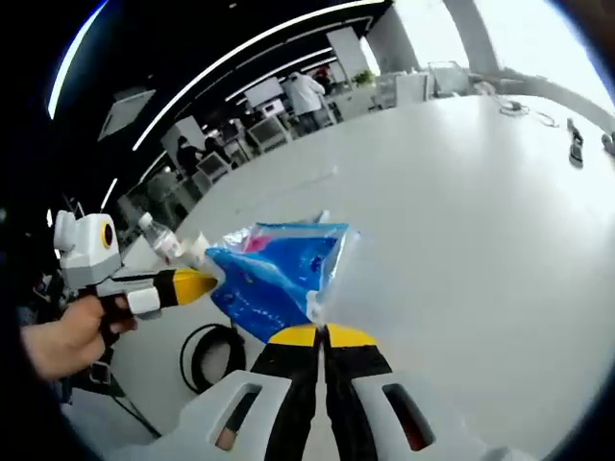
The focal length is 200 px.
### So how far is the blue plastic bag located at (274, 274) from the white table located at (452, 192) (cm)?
28.2cm.

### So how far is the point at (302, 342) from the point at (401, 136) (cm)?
56.6cm.

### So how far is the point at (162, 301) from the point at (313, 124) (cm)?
281.1cm.

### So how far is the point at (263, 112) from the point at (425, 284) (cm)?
361.6cm.

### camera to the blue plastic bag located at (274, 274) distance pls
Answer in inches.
5.2in.

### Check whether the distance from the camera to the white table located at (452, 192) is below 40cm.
Yes.

